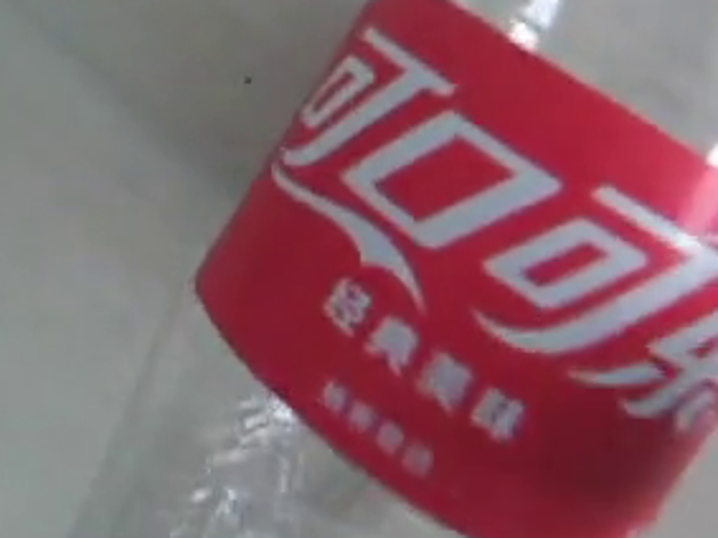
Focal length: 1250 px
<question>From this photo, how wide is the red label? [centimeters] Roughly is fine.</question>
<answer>about 6 cm</answer>
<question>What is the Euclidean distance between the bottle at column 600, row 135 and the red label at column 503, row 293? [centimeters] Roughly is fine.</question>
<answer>about 2 cm</answer>
